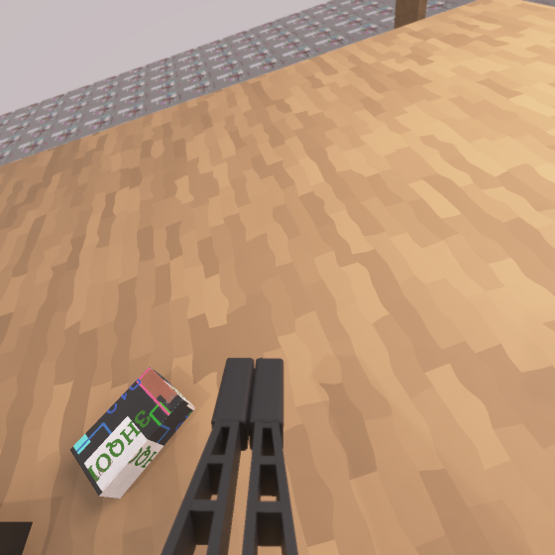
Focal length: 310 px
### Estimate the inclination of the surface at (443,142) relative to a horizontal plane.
Around 0°

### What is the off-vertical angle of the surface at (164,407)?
Around 89°

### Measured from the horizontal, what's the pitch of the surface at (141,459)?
Around 90°

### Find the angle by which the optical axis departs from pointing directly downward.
Around 40°

